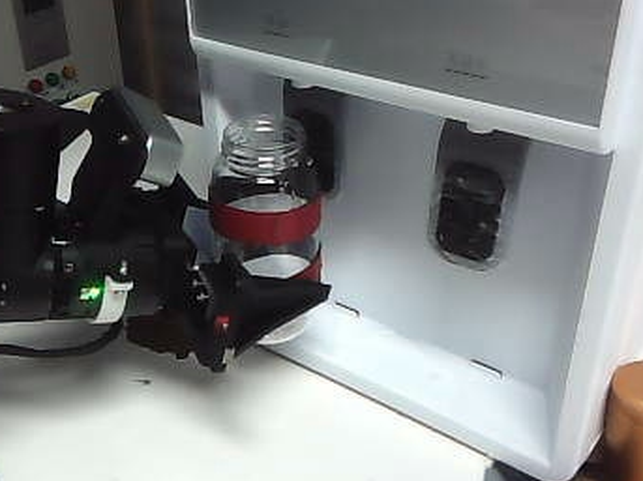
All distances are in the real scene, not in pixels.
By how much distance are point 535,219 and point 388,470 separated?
0.554 feet

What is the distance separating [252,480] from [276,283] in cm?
12.1

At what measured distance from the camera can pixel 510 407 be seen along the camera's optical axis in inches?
20.48

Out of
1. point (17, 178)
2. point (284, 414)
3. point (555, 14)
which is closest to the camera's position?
point (555, 14)

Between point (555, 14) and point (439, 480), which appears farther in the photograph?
point (439, 480)

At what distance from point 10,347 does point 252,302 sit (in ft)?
0.711

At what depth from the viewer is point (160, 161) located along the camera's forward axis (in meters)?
0.427

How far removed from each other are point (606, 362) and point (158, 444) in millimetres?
260

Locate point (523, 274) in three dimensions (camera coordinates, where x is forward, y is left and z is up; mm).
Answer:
(475, -108, -18)

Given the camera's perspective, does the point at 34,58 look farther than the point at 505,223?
Yes

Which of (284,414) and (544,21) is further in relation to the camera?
(284,414)

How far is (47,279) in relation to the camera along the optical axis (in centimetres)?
42.1

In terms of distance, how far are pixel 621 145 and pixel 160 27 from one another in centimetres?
218.0

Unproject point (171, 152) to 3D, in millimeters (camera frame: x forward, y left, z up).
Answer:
(432, 77, 45)

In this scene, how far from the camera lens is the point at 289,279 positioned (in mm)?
475

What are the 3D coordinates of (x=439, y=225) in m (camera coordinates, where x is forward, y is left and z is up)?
(0.451, -0.060, 0.008)

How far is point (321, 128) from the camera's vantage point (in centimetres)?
47.8

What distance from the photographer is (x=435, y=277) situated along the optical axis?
0.521 m

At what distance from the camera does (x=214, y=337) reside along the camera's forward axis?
441 mm

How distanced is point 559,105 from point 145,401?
1.053 feet

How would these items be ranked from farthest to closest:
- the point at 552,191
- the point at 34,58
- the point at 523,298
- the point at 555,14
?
the point at 34,58
the point at 523,298
the point at 552,191
the point at 555,14

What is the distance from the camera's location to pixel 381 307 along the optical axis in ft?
1.879

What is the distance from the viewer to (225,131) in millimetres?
474
